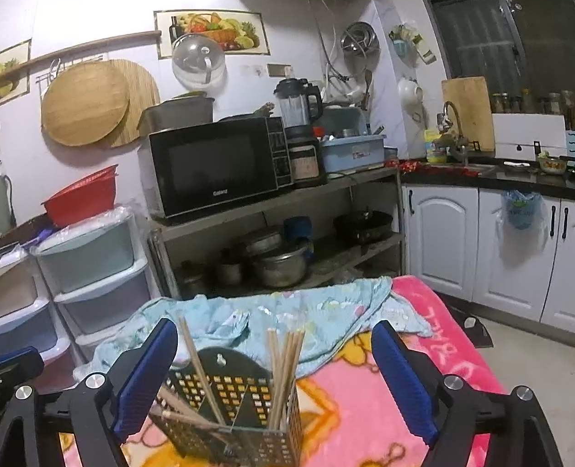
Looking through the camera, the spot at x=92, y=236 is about 25in away.
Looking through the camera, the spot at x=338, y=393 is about 15in away.
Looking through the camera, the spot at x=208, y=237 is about 48in away.
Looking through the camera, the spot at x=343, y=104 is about 53in away.
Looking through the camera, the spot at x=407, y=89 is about 57in away.
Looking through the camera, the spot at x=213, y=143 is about 32in away.
